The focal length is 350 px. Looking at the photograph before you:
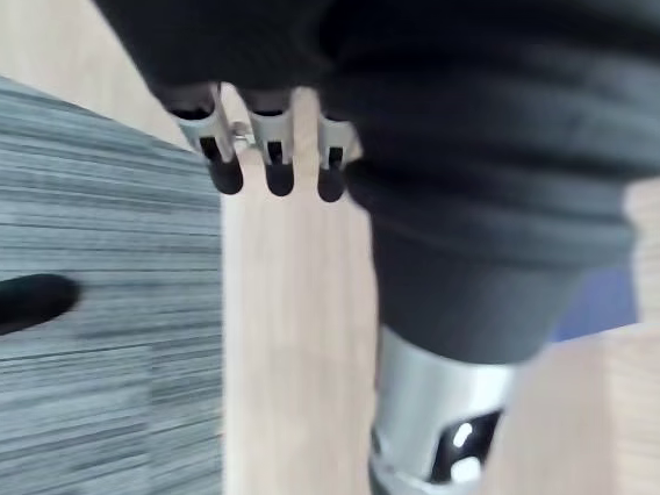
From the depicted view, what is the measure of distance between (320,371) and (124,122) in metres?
0.513

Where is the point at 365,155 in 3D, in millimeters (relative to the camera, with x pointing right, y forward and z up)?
(6, 60, 16)

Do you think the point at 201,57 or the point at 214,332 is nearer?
the point at 201,57

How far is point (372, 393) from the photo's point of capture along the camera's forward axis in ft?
2.284

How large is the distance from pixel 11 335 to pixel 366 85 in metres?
0.612

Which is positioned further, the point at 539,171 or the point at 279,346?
the point at 279,346

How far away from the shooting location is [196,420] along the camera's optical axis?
0.576 metres

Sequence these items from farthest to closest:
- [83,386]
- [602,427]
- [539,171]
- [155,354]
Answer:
1. [155,354]
2. [83,386]
3. [602,427]
4. [539,171]

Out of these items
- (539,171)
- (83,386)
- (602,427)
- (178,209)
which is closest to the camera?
(539,171)

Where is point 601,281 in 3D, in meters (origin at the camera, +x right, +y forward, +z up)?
(0.286, 0.372, -0.036)

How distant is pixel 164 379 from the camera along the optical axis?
1.829 feet

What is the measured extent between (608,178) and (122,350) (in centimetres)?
62.1

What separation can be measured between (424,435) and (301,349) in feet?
1.897

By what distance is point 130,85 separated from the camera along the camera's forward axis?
434 millimetres

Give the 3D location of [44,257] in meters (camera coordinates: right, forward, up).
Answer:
(-0.403, 0.498, -0.014)

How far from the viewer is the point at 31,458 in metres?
0.453

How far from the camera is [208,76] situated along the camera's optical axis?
0.204 feet

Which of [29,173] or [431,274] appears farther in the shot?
[29,173]

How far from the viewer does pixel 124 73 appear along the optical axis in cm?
41.4

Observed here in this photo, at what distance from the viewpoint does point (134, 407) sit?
1.734 ft

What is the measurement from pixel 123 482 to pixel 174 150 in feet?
1.737

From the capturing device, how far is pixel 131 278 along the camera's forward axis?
55.5cm
